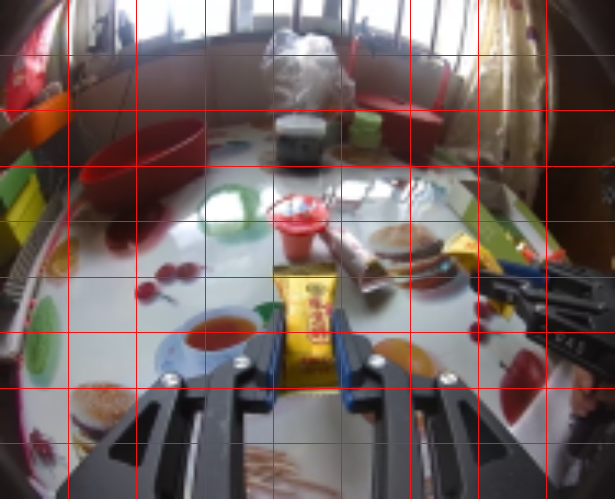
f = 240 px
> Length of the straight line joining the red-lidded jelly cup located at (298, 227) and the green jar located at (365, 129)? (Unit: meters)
about 0.272 m
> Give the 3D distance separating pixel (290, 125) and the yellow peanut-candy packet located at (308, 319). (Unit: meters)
about 0.256 m
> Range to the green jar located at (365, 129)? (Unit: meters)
about 0.336 m
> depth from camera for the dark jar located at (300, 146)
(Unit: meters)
about 0.287 m
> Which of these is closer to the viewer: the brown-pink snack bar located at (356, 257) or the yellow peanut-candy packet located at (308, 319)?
the yellow peanut-candy packet
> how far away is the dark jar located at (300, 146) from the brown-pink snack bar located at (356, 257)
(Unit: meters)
about 0.185 m
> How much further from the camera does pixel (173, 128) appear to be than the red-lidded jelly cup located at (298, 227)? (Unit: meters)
about 0.163 m
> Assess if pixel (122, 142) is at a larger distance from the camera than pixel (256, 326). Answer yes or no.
yes
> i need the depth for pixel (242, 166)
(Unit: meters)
about 0.306 m
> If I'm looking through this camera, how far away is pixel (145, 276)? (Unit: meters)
about 0.177 m
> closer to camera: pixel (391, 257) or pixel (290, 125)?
pixel (391, 257)
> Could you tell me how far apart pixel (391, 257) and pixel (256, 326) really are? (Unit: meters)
about 0.133 m
